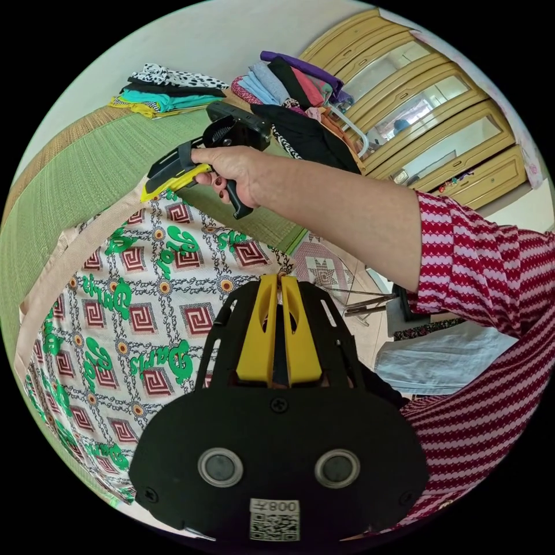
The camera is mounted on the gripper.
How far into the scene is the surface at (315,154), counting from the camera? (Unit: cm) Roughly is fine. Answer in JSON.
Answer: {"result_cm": 76}
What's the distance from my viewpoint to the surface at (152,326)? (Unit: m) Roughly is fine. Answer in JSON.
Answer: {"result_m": 0.21}
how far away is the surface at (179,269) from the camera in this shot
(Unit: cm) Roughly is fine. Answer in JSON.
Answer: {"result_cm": 25}
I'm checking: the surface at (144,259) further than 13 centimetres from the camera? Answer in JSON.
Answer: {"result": true}
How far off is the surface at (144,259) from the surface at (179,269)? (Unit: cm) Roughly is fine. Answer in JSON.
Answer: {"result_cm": 7}
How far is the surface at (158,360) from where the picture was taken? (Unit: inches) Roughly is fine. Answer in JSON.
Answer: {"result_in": 8}
